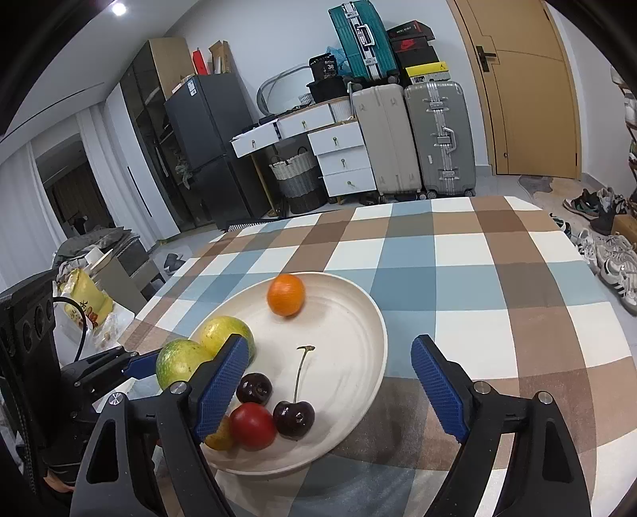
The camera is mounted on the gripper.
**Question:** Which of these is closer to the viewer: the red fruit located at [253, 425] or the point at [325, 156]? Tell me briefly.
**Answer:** Should be the red fruit located at [253, 425].

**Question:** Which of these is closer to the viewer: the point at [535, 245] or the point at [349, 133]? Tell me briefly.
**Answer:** Should be the point at [535, 245].

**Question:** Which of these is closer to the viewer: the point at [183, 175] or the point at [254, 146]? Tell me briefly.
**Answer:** Should be the point at [254, 146].

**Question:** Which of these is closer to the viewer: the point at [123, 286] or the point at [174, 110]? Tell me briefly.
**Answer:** Should be the point at [123, 286].

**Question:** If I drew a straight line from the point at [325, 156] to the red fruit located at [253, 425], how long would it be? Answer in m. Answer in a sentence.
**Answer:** It's about 1.61 m.

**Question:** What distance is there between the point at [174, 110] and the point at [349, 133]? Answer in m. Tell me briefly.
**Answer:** Estimated: 1.61 m.

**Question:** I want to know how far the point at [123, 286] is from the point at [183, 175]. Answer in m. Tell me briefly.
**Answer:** Somewhere around 1.60 m.

